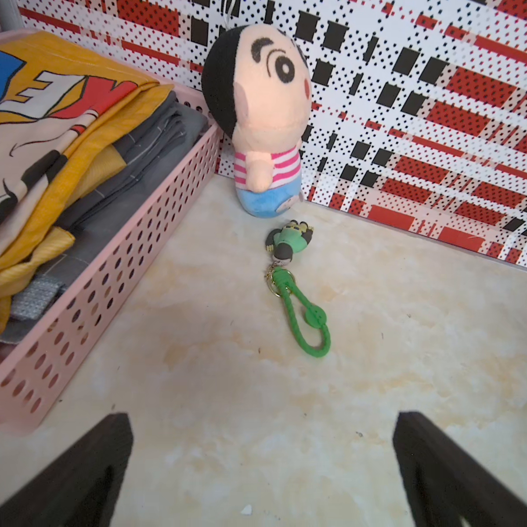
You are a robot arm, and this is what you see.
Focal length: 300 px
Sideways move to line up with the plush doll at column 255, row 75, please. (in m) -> 0.005 meters left
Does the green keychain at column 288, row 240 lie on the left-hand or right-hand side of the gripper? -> Right
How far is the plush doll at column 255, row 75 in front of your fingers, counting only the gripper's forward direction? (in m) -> 0.221 meters
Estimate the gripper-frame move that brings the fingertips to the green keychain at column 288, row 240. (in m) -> 0.029 meters right / 0.039 meters down / 0.234 meters forward
